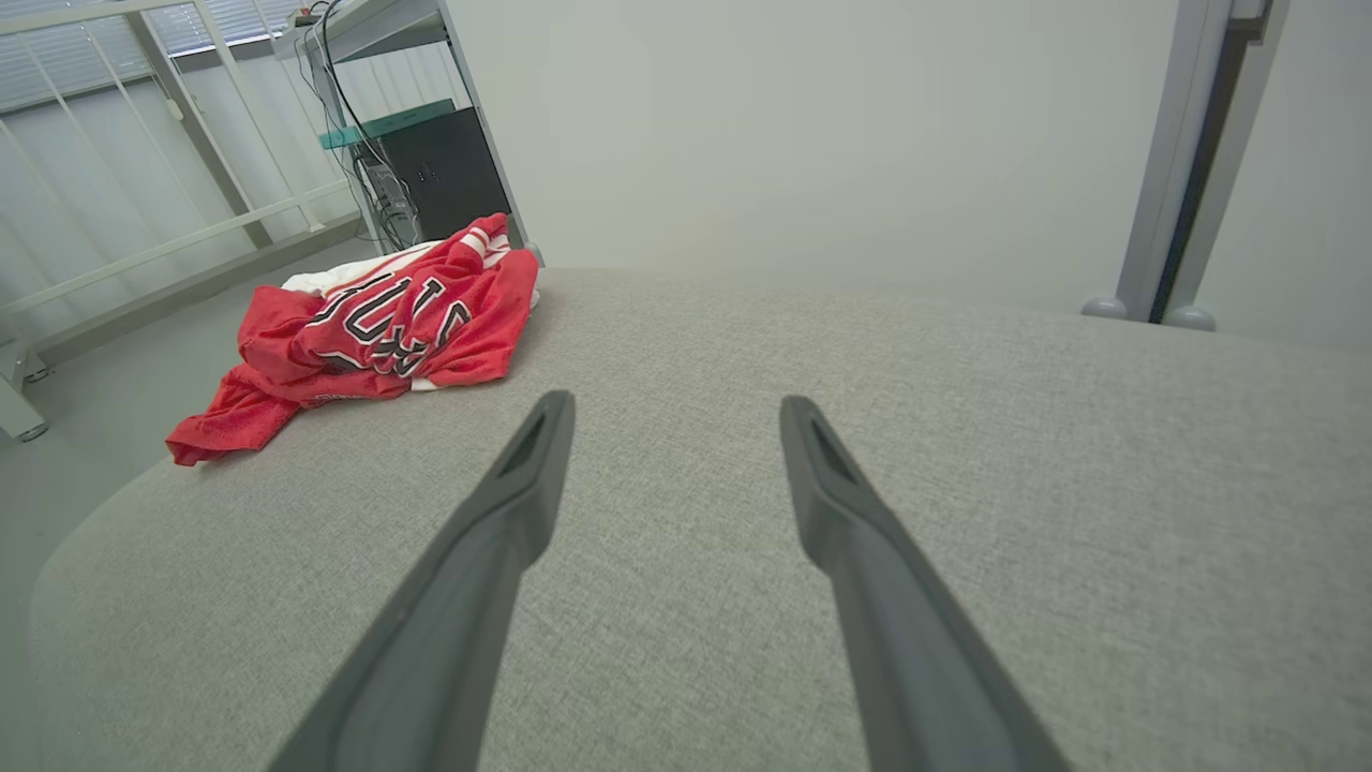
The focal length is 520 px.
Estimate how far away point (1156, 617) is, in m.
0.149
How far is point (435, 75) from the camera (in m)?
2.421
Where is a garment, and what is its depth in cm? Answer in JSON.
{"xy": [376, 331], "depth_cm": 34.3}
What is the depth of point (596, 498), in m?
0.238
